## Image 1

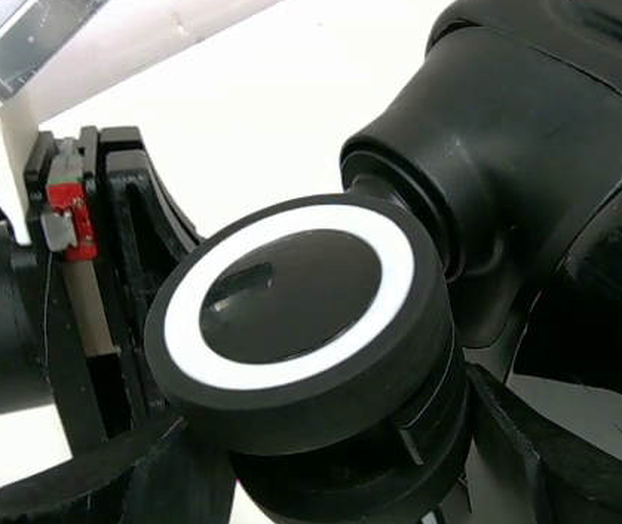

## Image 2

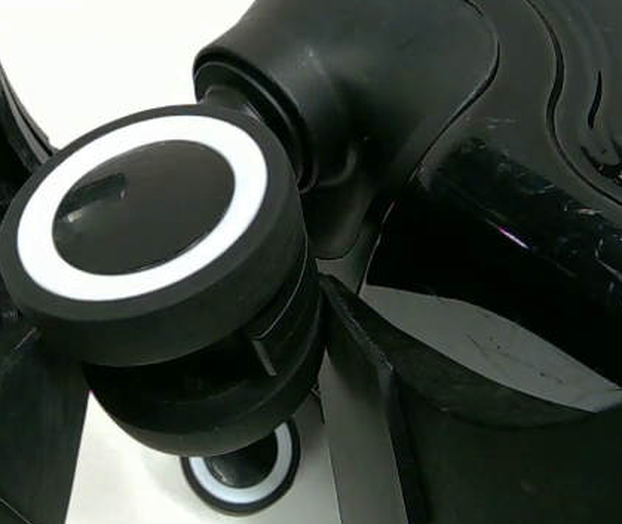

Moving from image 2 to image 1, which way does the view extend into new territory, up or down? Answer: up
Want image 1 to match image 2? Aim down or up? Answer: down
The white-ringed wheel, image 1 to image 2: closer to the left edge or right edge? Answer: left edge
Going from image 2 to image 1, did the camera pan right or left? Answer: left
